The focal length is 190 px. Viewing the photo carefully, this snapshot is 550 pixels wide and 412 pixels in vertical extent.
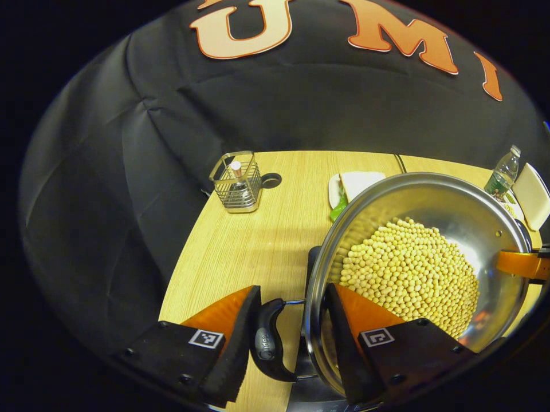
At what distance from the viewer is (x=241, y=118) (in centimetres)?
50.9

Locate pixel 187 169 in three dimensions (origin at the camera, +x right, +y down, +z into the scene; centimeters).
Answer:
(-32.2, -14.9, 59.6)

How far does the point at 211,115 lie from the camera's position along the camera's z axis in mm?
516

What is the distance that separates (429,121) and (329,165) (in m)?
0.376

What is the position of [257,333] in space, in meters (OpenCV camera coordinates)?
(-0.014, 0.095, 0.091)

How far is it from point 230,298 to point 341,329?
0.081 m

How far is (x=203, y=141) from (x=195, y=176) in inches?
5.89

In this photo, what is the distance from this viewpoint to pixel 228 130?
554 millimetres

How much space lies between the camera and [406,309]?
0.116 meters

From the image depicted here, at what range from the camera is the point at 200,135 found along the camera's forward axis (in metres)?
0.561

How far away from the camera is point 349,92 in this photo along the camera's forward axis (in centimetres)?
36.3

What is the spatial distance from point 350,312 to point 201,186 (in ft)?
2.251

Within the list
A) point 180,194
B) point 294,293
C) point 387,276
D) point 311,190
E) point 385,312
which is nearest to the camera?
point 385,312

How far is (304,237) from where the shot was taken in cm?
29.3

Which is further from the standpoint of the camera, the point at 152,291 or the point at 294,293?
the point at 152,291

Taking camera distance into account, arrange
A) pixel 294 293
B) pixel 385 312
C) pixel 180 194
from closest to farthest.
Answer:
pixel 385 312, pixel 294 293, pixel 180 194

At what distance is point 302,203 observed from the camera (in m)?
0.347

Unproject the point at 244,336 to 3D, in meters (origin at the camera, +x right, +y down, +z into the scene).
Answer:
(-0.019, 0.081, 0.074)

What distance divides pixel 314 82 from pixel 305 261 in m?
0.480

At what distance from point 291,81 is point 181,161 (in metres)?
0.462

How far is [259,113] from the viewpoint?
1.584 ft

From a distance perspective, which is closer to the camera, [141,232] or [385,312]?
[385,312]

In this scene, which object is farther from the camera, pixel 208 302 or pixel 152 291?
pixel 152 291
